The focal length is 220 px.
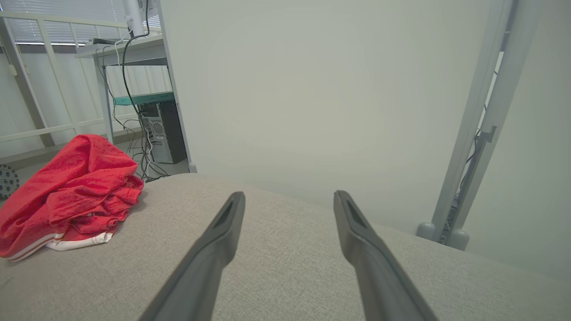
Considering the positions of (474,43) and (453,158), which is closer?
(474,43)

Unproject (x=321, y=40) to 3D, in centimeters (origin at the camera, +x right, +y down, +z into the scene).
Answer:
(9.5, -35.2, 55.7)

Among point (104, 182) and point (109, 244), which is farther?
point (104, 182)

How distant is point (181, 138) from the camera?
178.8 cm

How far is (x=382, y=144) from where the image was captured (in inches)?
22.32

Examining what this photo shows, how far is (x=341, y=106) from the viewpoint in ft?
1.938

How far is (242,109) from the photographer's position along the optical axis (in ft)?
2.535

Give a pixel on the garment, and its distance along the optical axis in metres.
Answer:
(71, 192), 0.320 metres

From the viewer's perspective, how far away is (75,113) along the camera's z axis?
1.495 meters

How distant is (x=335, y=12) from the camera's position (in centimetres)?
51.8

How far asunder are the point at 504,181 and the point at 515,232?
0.420ft

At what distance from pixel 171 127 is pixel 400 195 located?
1603mm

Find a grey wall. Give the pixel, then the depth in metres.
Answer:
(312, 89), 0.614 metres

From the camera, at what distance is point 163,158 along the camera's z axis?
1.619 m

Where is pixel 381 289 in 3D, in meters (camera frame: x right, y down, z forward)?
(0.028, 0.033, 0.064)

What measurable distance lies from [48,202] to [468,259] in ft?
1.982

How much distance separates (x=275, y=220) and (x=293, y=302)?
0.159m

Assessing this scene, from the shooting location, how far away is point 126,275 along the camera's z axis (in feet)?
0.882

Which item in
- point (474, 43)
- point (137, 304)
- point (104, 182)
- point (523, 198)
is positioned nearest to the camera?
point (137, 304)
